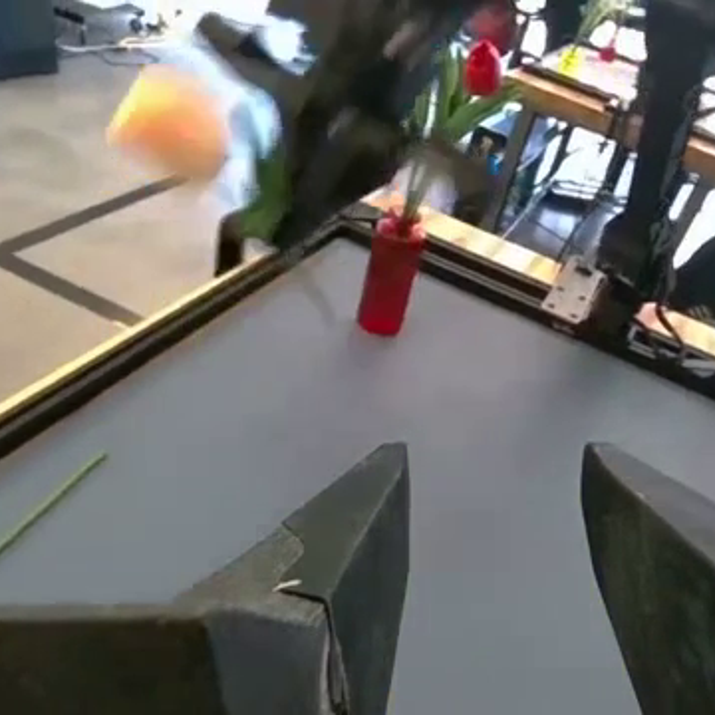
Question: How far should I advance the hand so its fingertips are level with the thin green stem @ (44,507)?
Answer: 27.5 centimeters

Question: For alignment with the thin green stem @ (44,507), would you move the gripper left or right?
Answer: Left

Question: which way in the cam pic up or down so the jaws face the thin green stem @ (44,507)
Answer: Down

